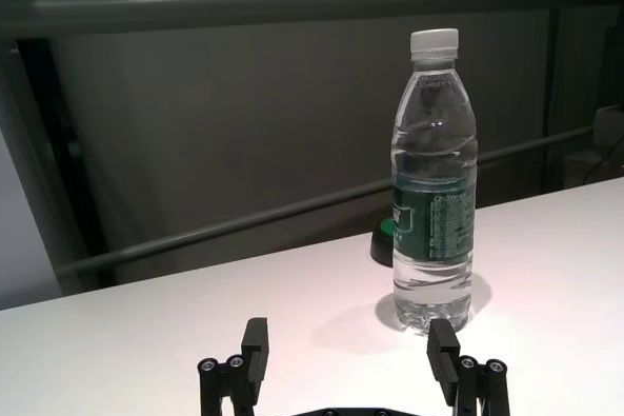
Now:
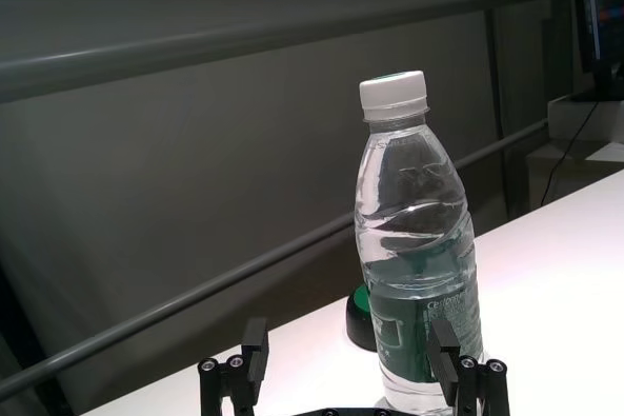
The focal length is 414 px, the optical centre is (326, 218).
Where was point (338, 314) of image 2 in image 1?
[365, 240]
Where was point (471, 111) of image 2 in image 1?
[520, 108]
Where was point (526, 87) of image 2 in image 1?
[580, 94]
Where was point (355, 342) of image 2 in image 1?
[376, 260]
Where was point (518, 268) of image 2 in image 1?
[524, 229]
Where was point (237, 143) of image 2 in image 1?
[296, 102]
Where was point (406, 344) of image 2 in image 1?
[416, 229]
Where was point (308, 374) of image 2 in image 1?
[335, 274]
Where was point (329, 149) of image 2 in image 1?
[378, 121]
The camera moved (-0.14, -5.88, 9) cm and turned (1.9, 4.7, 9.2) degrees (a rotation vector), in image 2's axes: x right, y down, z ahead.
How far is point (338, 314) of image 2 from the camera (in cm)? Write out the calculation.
Match in image 1: (365, 240)
Lens distortion: small
Corrected for the turn = (365, 240) rotated by (-1.9, -4.7, -9.2) degrees = (335, 250)
Shift in y = 250 - 314 = -64 px
Pixels from centre = 250 - 218 = 32 px
Depth = (focal length × move down - pixels from centre × move ahead) / shift = (414 × (-5.88) - 32 × 9) / (-64) = (-2434.32 - 288) / (-64) = -2722.32 / (-64) = 42.5 cm
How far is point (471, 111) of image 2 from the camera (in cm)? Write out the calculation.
Match in image 1: (520, 108)
Lens distortion: small
Corrected for the turn = (520, 108) rotated by (-1.9, -4.7, -9.2) degrees = (461, 100)
Shift in y = 100 - 111 = -11 px
Pixels from centre = 100 - 218 = -118 px
Depth = (focal length × move down - pixels from centre × move ahead) / shift = (414 × (-5.88) - (-118) × 9) / (-11) = (-2434.32 - (-1062)) / (-11) = -1372.32 / (-11) = 124.8 cm
